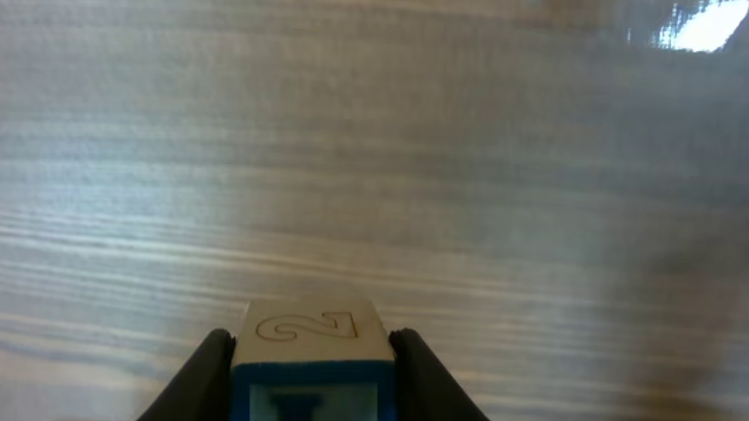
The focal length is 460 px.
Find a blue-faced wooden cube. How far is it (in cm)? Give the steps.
Pixel: (312, 356)
Endpoints: (231, 373), (393, 373)
Size in pixels = 393 - 231 = 162 px
Real size ≈ 2.8 cm
Depth = focal length × real size / size in pixels = 460 × 2.8 / 162 = 8.0 cm
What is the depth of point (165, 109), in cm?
21.6
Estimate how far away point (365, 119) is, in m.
0.215
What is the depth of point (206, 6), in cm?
19.2
